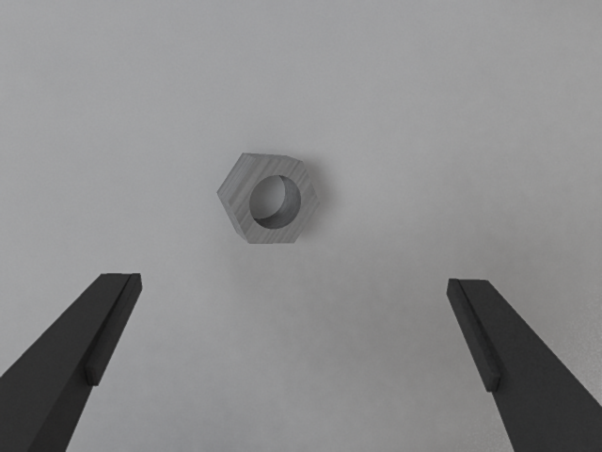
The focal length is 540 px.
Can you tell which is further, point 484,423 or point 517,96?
point 484,423

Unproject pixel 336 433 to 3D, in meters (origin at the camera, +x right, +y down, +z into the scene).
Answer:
(0.014, 0.081, 0.212)

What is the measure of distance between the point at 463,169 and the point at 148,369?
13.3cm

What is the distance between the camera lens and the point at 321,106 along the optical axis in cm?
17.6

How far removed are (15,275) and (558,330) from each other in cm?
22.3

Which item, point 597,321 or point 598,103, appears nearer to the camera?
point 598,103

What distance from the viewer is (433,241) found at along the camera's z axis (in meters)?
0.207

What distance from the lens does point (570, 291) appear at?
0.804 feet

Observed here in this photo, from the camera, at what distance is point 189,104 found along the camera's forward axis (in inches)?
6.28

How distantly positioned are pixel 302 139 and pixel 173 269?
0.058 metres

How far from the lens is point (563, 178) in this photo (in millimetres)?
226

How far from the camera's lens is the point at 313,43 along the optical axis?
170 mm

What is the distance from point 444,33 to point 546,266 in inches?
4.41

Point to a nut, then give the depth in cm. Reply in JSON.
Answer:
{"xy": [291, 207], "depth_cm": 17.2}

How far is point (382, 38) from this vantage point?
0.178 metres

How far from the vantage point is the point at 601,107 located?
8.84 inches

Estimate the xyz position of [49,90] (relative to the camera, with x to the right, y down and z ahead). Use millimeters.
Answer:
(-67, -36, 144)

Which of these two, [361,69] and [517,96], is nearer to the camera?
[361,69]
